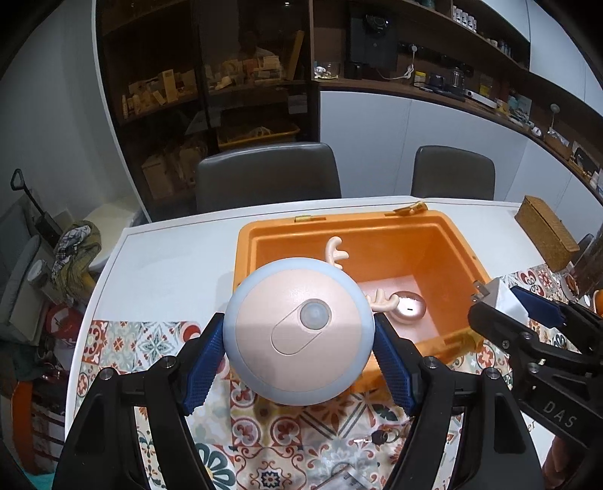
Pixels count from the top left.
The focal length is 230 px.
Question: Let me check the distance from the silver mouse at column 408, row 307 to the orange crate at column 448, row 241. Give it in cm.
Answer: 11.2 cm

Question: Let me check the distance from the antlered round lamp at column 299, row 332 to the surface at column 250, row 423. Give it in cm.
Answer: 25.2 cm

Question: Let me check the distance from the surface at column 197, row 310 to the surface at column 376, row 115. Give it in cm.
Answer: 88.1 cm

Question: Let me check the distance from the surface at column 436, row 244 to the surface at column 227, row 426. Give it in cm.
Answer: 39.1 cm

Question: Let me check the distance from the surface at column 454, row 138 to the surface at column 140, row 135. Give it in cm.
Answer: 151.2 cm

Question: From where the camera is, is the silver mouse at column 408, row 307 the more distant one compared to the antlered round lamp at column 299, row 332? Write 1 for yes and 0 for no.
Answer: 1

